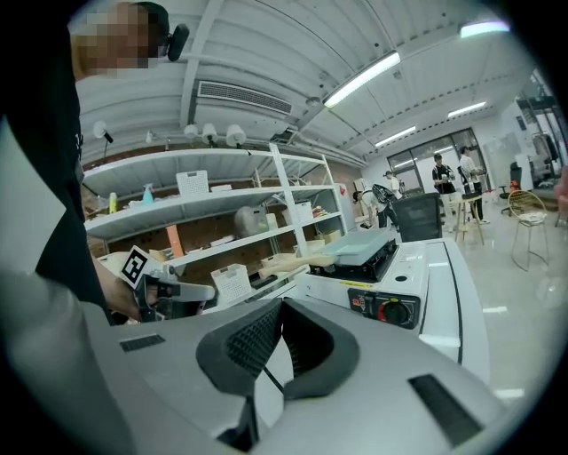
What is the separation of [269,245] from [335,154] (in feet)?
8.841

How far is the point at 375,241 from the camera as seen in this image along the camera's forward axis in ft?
0.914

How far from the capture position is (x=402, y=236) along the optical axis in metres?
1.174

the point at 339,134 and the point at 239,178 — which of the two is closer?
the point at 239,178

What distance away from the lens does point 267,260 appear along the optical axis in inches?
55.84

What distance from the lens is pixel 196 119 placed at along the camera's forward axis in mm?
1142

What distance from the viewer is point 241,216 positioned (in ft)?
3.775

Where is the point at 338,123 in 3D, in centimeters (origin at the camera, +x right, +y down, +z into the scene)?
(111.4, -222.6, 222.5)

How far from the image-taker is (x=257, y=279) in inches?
44.68

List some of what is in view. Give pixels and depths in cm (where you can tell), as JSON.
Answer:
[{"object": "pan", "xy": [364, 245]}, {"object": "stove", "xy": [390, 289], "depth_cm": 17.7}]

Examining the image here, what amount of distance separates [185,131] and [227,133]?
16.52 inches

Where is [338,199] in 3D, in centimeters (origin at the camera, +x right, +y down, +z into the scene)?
(80.2, -46.6, 188.9)

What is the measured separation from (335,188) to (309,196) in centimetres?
47.8

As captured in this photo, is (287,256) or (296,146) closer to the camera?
(287,256)

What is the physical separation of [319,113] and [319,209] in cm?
157.9

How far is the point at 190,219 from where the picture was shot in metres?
1.250

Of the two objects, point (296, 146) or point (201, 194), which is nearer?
point (201, 194)

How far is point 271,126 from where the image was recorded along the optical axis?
1670mm
